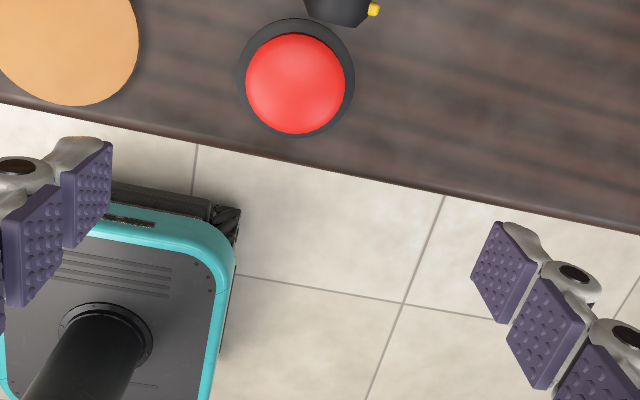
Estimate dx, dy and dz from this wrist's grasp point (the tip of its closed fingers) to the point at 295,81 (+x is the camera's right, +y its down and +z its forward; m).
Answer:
(-0.010, -0.072, 0.127)

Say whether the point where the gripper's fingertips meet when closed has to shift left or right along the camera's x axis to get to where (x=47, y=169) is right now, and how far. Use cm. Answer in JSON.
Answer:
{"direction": "left", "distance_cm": 6.0}

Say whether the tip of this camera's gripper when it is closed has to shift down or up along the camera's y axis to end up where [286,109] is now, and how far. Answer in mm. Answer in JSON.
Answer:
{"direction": "up", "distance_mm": 58}

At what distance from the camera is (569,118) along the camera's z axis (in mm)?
310

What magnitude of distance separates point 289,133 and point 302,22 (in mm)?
67

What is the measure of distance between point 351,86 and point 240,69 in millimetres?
67

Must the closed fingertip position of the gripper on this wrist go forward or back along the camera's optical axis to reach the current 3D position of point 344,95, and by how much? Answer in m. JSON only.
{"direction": "forward", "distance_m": 0.145}

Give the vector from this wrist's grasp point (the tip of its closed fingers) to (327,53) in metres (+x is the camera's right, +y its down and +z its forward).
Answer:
(0.009, -0.087, 0.122)

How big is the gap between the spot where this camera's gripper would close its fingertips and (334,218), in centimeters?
104.7

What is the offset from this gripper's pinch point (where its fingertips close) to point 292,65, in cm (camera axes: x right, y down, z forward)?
(-1.1, -8.0, 12.3)

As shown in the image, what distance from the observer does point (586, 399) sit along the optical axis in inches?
3.99

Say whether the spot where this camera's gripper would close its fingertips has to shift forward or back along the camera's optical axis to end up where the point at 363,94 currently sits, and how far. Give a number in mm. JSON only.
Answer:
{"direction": "forward", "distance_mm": 150}

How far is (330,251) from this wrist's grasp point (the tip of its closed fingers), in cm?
109.6

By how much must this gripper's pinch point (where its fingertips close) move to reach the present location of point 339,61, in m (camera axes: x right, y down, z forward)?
(0.016, -0.086, 0.134)

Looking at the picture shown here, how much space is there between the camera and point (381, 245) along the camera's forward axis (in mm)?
1233

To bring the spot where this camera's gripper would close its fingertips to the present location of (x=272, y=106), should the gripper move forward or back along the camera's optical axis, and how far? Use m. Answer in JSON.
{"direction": "forward", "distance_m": 0.133}

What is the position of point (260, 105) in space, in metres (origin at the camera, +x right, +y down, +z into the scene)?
(-0.035, -0.055, 0.282)

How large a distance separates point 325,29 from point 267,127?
69 millimetres

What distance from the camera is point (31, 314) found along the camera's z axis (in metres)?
1.007

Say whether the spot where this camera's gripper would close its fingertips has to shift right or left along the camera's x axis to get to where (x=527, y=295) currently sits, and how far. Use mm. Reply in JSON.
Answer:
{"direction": "right", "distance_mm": 63}
